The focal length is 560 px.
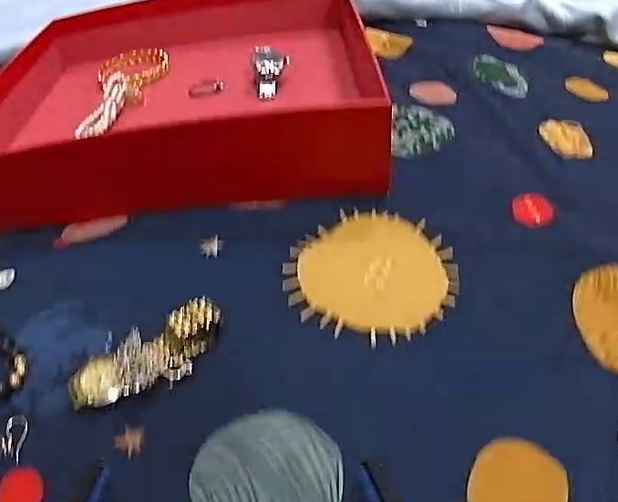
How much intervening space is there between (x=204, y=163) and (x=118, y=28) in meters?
0.254

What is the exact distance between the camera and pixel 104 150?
241 millimetres

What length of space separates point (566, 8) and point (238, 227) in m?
0.371

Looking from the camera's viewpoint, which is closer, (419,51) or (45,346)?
(45,346)

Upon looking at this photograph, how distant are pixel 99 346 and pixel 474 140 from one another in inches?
8.70

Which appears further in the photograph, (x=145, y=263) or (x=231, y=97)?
(x=231, y=97)

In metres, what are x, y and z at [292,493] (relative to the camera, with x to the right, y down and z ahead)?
(-0.004, 0.074, 0.162)

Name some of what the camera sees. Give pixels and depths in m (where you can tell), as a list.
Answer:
- pearl strand (107, 107)
- red tray (157, 169): 0.250 m
- silver watch (268, 71): 0.357 m
- gold watch (143, 356): 0.203 m
- small ring (207, 89)

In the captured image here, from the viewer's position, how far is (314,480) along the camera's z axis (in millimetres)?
165

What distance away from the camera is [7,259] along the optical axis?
0.831 feet

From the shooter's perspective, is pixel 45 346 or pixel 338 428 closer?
pixel 338 428

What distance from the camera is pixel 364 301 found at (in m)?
0.218

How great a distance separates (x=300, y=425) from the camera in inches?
7.11

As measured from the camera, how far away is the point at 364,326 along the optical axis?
20.9 cm

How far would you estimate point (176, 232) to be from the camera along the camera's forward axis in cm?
25.5

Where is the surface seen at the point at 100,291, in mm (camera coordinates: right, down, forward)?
(-90, 16, 232)

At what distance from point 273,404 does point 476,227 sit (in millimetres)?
123

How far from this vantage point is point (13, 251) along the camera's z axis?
0.258 metres
